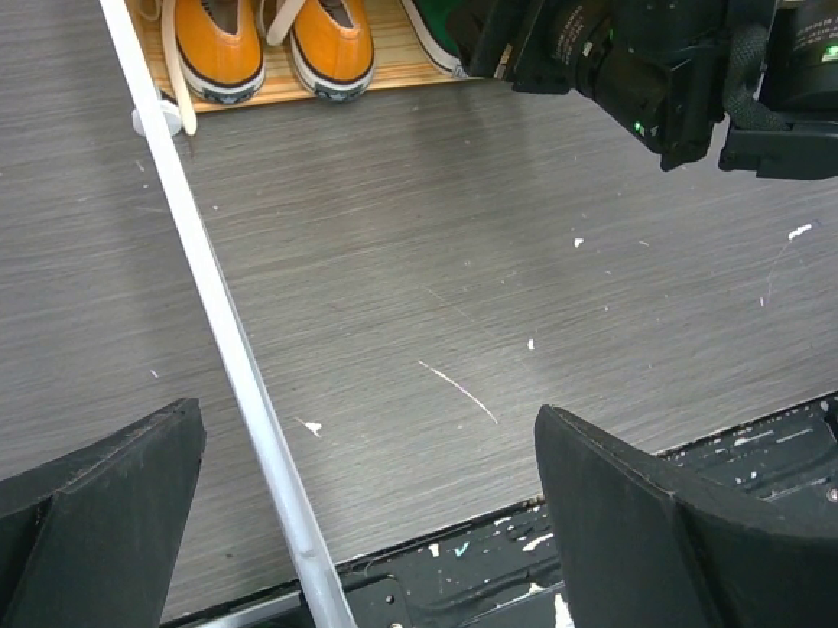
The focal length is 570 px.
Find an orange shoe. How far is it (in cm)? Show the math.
Location: (217, 29)
Opposite edges: (179, 53), (260, 48)
Span in the image = sqrt((260 - 179)^2 + (53 - 48)^2) = 81 px
Actual span: about 6.0 cm
Depth = focal length * actual span / span in the image = 570 * 6.0 / 81 = 42.2 cm
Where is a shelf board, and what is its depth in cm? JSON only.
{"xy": [402, 65], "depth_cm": 48.6}
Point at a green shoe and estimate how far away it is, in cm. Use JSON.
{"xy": [438, 44], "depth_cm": 46.7}
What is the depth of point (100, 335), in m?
0.410
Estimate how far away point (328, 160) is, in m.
0.470
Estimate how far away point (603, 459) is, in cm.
10.6
